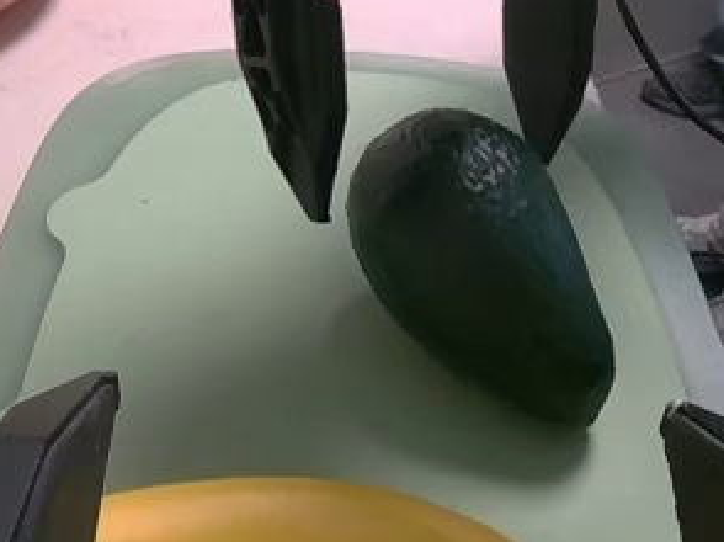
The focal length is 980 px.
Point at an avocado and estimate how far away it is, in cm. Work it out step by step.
Pixel: (466, 245)
Edge pixels: (409, 116), (544, 420)
Apparent size = sqrt((544 - 409)^2 + (420 - 116)^2) = 333 px
True size: about 9.4 cm
Depth = focal length * true size / apparent size = 980 * 9.4 / 333 = 27.7 cm
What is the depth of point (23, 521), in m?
0.090
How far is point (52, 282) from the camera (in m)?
0.305
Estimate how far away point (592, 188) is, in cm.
34.7
